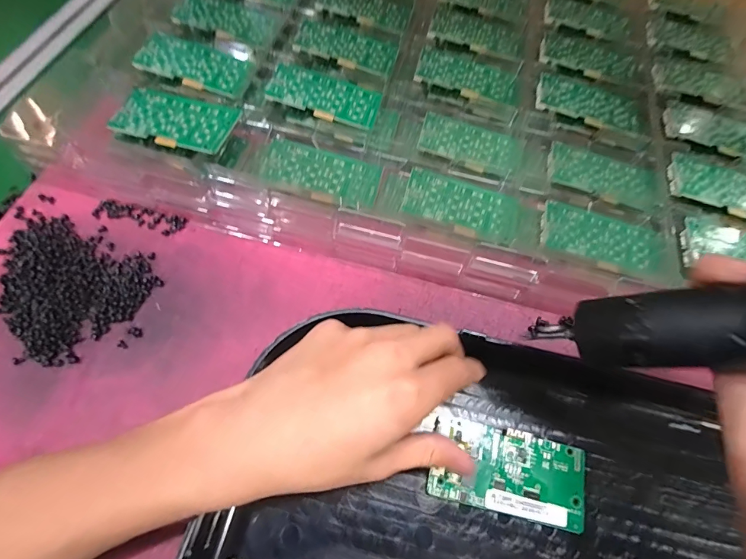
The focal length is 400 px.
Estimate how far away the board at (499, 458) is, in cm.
24.9
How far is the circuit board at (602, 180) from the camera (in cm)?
34.5
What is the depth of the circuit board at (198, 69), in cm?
35.0
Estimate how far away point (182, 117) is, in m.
0.306
